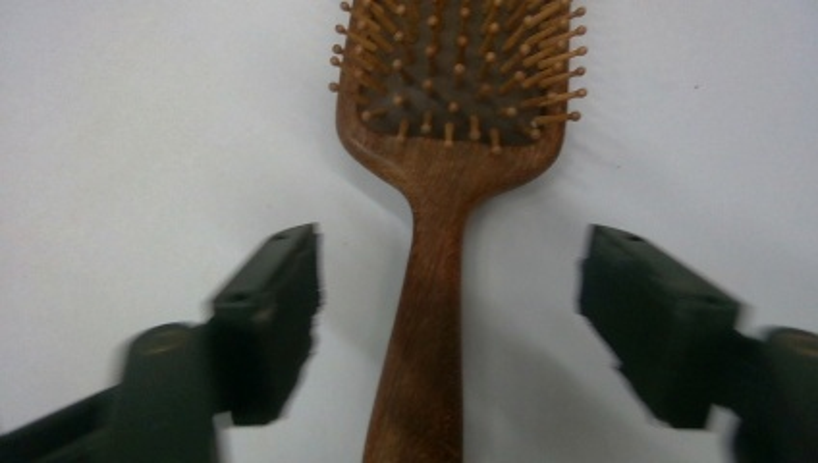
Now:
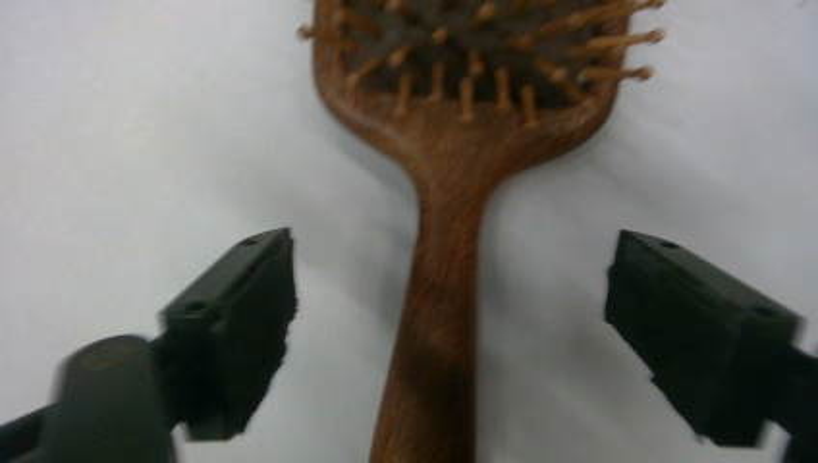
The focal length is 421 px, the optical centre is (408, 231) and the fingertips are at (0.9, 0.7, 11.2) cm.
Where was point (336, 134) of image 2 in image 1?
[349, 168]
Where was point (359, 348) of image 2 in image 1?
[361, 346]
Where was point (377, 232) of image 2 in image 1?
[379, 247]
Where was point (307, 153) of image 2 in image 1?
[326, 185]
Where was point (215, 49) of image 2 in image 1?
[262, 110]
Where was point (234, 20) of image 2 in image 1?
[278, 90]
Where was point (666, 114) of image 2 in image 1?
[607, 160]
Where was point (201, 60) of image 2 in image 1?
[251, 118]
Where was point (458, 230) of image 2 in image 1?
[445, 235]
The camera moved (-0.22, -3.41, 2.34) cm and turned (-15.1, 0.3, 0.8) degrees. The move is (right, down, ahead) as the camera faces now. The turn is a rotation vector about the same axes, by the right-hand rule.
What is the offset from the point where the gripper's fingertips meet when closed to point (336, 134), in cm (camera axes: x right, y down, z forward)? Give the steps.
Match in image 1: (349, 168)
Lens distortion: small
With the camera's turn undone = (349, 168) rotated by (15.1, -0.3, -0.8) degrees = (340, 48)
Shift in y = 48 - 134 = -86 px
Pixels from centre = 48 - 231 = -183 px
Depth = (focal length * move down - pixels from centre * move ahead) / shift = (421 * (-3.41) - (-183) * 2.34) / (-86) = (-1435.61 - (-428.22)) / (-86) = -1007.39 / (-86) = 11.7 cm
Right of the camera = (x - centre x) * depth / focal length = (336 - 408) * 11.7 / 421 = -2.0 cm
Down from the camera = (y - centre y) * depth / focal length = (134 - 231) * 11.7 / 421 = -2.7 cm
Offset = (right, down, depth) - fingertips = (-2.0, -2.7, 11.7) - (0.9, 0.7, 11.2) = (-2.9, -3.4, 0.5) cm
Is that point where the fingertips would close? no
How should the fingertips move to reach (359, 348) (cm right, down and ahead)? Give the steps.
Match in image 1: (361, 346)
Lens distortion: small
With the camera's turn undone = (361, 346) rotated by (15.1, -0.3, -0.8) degrees = (361, 233)
Shift in y = 233 - 348 = -115 px
Pixels from centre = 233 - 231 = 2 px
Depth = (focal length * move down - pixels from centre * move ahead) / shift = (421 * (-3.41) - 2 * 2.34) / (-115) = (-1435.61 - 4.68) / (-115) = -1440.29 / (-115) = 12.5 cm
Right of the camera = (x - centre x) * depth / focal length = (359 - 408) * 12.5 / 421 = -1.5 cm
Down from the camera = (y - centre y) * depth / focal length = (348 - 231) * 12.5 / 421 = 3.5 cm
Offset = (right, down, depth) - fingertips = (-1.5, 3.5, 12.5) - (0.9, 0.7, 11.2) = (-2.4, 2.8, 1.3) cm
Is that point where the fingertips would close? no
